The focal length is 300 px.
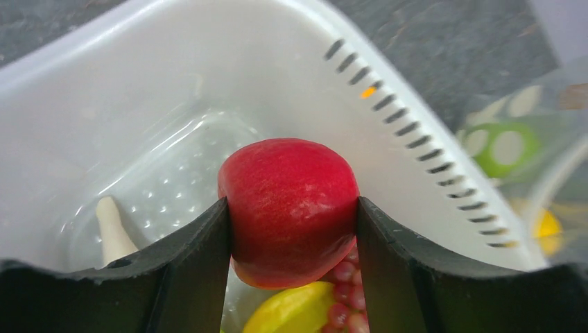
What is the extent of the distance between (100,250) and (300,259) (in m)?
0.202

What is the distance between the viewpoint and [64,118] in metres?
0.163

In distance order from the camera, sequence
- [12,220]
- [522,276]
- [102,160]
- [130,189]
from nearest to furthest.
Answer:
[522,276] → [12,220] → [102,160] → [130,189]

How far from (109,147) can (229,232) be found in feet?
0.491

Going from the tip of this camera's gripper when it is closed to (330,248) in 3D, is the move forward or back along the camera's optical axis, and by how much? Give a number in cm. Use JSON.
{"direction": "back", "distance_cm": 2.1}

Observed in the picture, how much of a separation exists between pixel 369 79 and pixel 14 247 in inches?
10.17

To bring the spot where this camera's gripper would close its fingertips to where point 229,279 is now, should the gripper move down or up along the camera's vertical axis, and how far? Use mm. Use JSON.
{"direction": "down", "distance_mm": 84}

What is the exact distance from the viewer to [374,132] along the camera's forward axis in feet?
0.706

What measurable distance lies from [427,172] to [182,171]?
0.683 feet

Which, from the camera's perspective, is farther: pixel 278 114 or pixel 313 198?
pixel 278 114

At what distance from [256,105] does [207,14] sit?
10.6cm

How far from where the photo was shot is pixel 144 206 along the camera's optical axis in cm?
26.1

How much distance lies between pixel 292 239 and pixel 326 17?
0.135 meters

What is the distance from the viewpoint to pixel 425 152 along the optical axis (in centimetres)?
19.7

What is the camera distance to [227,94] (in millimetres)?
267

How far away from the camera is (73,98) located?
0.157 m

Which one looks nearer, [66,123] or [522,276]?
[522,276]

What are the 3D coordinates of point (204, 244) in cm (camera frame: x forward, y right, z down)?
(9.8, -3.1, 2.5)

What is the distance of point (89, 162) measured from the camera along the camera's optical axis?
0.710ft

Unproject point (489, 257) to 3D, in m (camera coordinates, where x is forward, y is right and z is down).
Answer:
(0.217, 0.140, 0.066)

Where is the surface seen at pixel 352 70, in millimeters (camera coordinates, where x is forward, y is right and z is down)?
(189, 34, -61)

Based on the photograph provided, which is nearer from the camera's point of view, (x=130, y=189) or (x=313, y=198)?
(x=313, y=198)

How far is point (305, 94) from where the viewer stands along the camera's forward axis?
228 mm

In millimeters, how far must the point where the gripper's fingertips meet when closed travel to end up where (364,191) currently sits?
142

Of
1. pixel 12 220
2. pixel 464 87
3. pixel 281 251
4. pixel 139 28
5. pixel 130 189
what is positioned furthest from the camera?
pixel 464 87

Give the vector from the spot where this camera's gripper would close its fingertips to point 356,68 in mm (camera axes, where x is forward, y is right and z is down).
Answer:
(38, 38, -81)

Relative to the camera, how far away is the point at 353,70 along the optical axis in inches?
7.43
